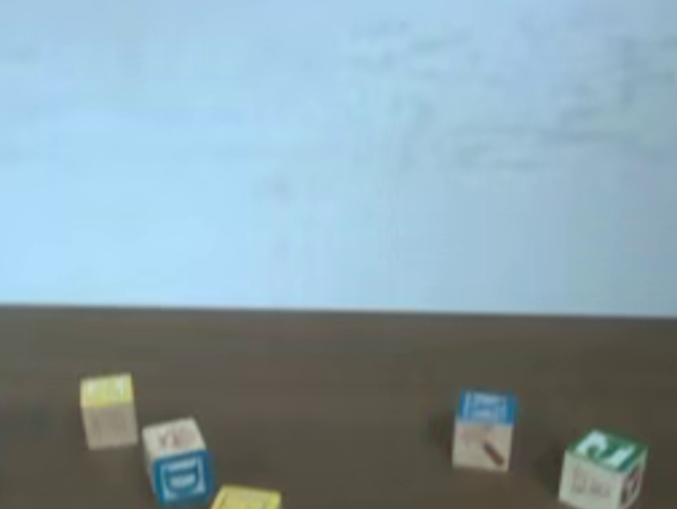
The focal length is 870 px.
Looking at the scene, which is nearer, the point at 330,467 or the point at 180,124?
the point at 330,467

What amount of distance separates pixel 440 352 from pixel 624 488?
19.3 centimetres

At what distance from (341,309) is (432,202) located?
11.0 centimetres

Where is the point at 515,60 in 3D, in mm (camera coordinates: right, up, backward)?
(115, 128, -608)

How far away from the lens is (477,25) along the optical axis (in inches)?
23.64

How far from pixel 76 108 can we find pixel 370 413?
1.014ft

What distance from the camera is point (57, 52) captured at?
2.020 ft

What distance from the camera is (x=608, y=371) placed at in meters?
0.60

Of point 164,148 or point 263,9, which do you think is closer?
point 263,9

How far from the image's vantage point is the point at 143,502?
0.46m

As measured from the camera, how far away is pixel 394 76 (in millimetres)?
614

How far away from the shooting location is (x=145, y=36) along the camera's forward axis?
0.61 m

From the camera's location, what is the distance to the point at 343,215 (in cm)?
65.4

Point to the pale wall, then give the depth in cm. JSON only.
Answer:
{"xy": [196, 65], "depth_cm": 61.6}

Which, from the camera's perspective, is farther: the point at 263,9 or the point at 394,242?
the point at 394,242

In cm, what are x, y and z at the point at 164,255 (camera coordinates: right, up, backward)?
(-13.7, -0.1, -67.3)

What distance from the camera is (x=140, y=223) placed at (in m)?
0.66

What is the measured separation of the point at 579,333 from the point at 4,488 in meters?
0.41
